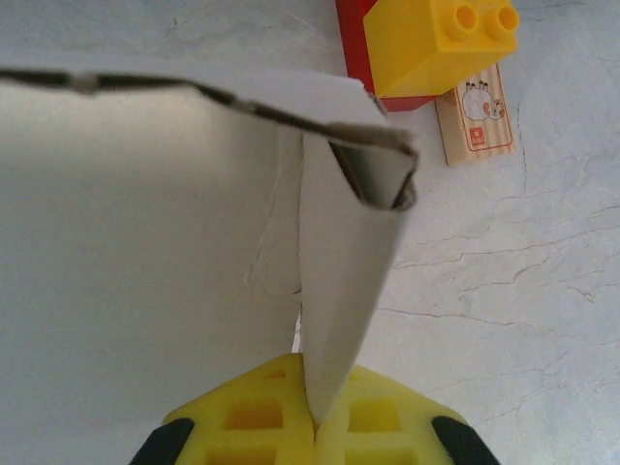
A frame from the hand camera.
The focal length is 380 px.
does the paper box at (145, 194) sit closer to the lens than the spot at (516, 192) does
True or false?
True.
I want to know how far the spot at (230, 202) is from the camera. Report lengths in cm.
11.5 centimeters.
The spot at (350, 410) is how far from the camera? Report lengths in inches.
2.8 inches.
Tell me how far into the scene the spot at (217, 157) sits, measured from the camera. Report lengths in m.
0.108 meters.
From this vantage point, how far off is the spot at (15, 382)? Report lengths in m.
0.114 meters.
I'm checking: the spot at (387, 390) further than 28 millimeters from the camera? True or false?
True.
